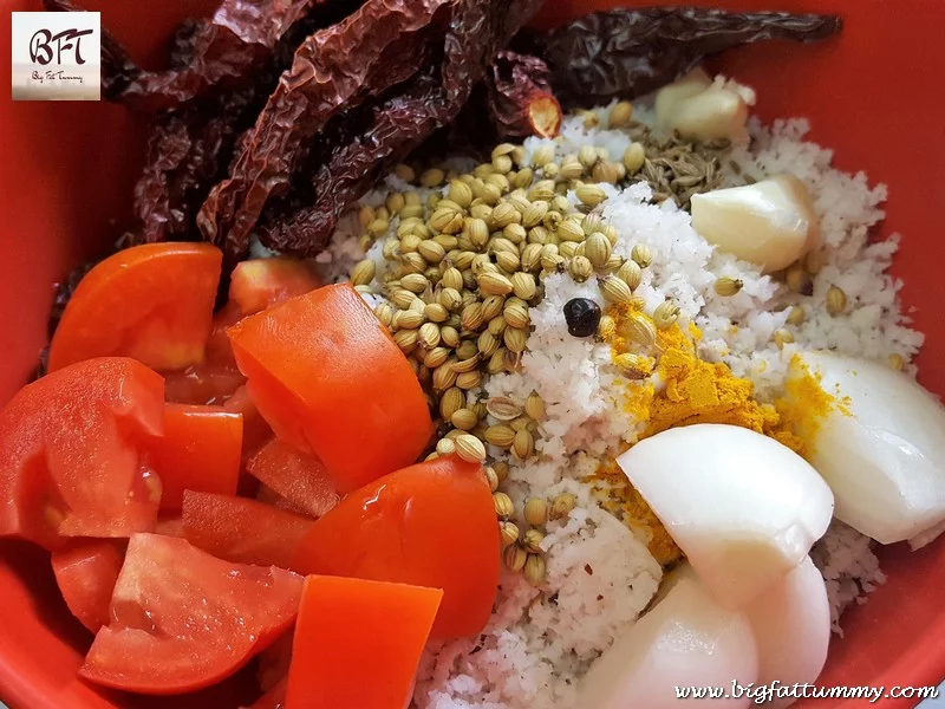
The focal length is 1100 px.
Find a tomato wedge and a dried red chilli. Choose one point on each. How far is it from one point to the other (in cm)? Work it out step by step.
Tomato wedge: at (186, 617), depth ~ 15.1 cm
Dried red chilli: at (656, 45), depth ~ 19.0 cm
Gap across the image ~ 11.4 cm
Depth gap = 19.0 - 15.1 = 3.9 cm
Total distance = sqrt(gap across the image**2 + depth gap**2) = sqrt(11.4**2 + 3.9**2) = 12.0 cm
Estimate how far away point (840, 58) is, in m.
0.181
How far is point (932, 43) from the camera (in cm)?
17.0
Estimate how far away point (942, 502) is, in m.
0.156
